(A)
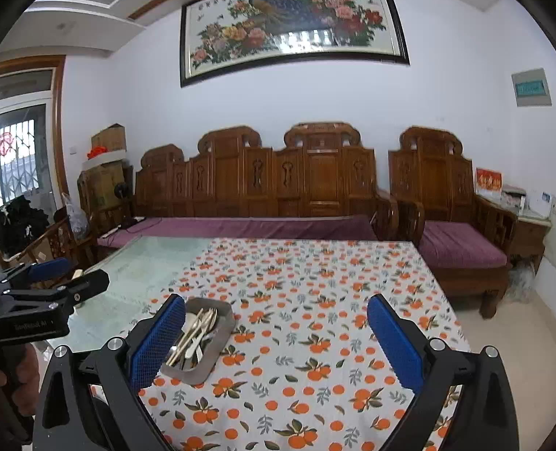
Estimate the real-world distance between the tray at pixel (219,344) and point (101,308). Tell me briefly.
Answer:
Around 47.0 cm.
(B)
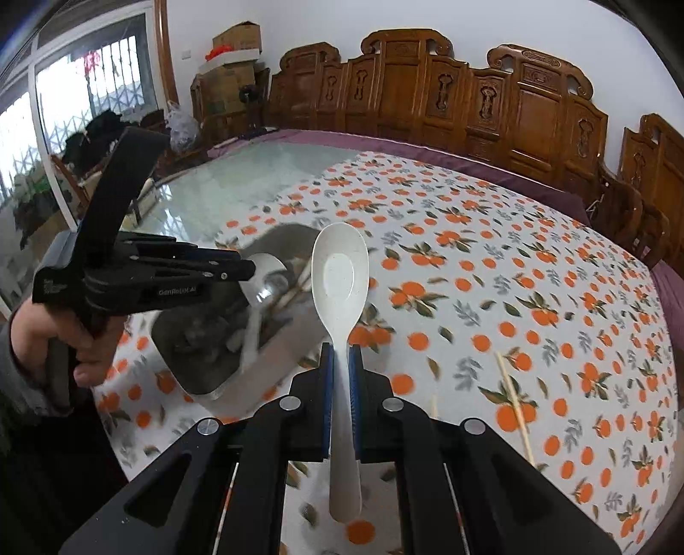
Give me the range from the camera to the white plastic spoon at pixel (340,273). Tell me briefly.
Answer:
Its depth is about 15.3 cm.
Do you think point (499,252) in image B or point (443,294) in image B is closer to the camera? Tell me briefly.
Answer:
I'd say point (443,294) in image B.
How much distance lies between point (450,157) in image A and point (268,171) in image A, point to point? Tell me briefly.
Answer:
Estimated: 134.4 cm.
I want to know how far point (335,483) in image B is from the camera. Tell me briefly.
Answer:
I'd say 9.3 cm.
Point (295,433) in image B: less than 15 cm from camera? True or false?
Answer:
True.
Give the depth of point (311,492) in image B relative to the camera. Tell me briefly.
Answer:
The camera is 15.3 cm from point (311,492) in image B.
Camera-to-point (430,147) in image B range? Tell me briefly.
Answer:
It's 111.0 cm away.
